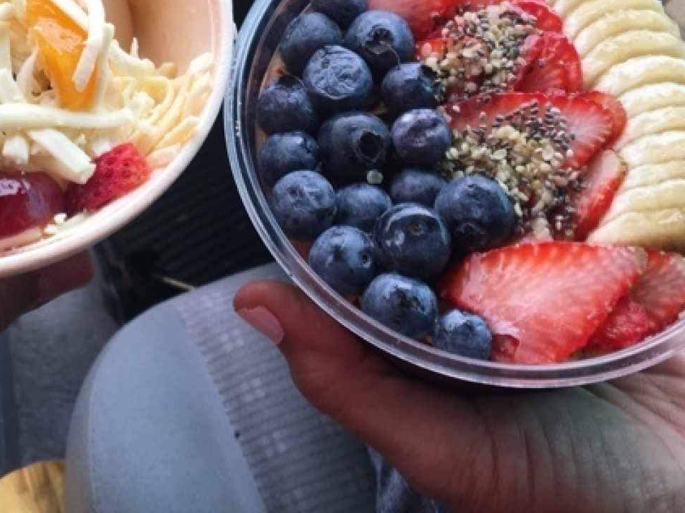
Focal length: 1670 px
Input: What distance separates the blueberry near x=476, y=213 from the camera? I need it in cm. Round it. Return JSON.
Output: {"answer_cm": 37}
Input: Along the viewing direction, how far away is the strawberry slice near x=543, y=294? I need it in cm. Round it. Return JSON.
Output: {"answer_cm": 37}
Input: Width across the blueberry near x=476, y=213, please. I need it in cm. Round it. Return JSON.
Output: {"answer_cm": 2}
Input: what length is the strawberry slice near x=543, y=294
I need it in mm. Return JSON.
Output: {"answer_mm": 43}
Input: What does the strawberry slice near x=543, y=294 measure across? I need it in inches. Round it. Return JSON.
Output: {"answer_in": 1}
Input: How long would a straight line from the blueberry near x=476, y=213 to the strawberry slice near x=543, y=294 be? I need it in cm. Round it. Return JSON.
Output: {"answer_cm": 2}
